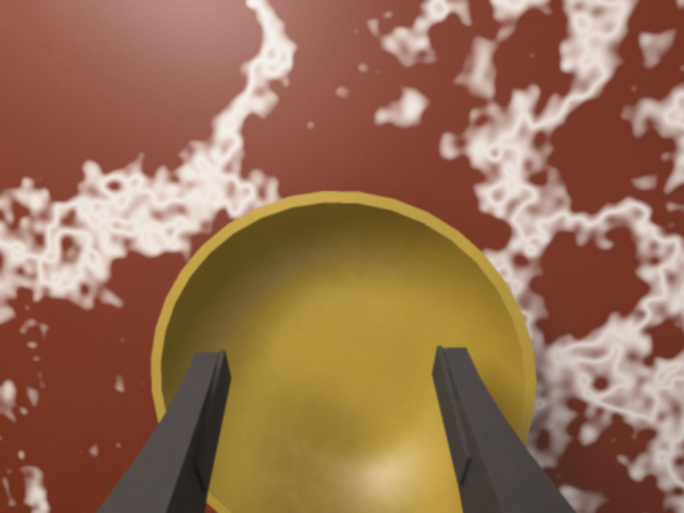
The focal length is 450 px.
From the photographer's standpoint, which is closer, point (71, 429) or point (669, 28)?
point (669, 28)

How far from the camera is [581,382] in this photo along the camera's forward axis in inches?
5.82

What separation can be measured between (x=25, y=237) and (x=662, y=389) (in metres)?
0.222

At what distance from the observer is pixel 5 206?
0.515ft

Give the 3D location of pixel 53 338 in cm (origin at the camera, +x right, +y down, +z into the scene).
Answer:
(-10.4, 2.9, 16.2)

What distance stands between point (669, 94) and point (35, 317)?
0.222 metres

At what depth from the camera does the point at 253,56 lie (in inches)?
5.66

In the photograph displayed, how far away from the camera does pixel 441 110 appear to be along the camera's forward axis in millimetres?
141

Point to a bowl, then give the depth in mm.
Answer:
(340, 353), 149 mm

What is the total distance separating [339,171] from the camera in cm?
14.6

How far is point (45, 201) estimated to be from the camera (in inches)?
6.12

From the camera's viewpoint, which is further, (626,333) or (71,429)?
(71,429)

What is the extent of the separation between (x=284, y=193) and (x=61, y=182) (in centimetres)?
7.8

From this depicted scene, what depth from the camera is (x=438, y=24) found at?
138 mm

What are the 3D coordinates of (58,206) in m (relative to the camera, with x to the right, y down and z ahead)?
(-0.098, -0.017, 0.155)

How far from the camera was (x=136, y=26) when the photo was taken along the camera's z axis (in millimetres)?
146
